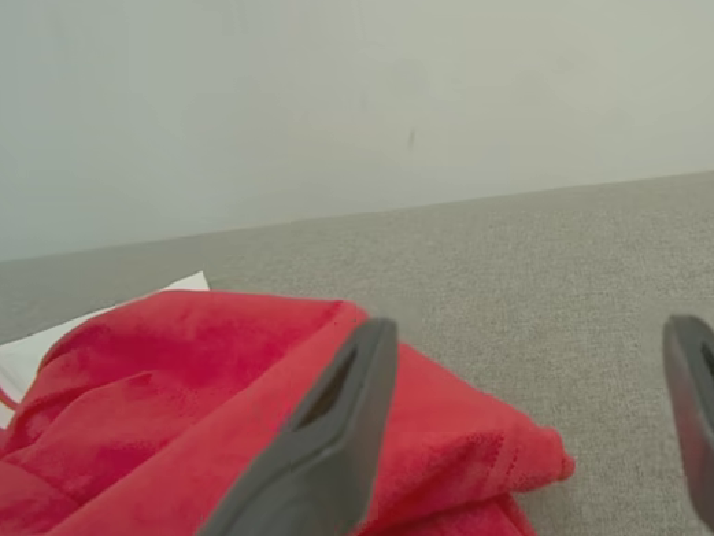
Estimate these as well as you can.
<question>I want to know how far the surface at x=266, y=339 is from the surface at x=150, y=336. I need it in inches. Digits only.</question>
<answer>1.8</answer>
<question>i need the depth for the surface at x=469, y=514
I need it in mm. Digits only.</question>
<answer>185</answer>
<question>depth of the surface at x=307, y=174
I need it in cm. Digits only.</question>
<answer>62.4</answer>
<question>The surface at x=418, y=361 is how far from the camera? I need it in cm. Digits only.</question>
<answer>21.2</answer>
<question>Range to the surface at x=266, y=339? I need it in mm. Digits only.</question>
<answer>253</answer>
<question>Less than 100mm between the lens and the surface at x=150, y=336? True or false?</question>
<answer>False</answer>
